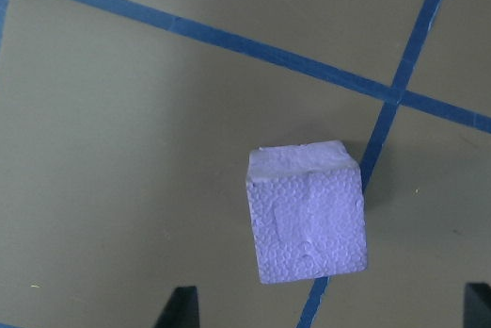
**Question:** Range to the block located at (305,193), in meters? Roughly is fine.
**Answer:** about 0.22 m

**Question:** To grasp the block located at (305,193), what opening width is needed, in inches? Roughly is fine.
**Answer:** about 2 in

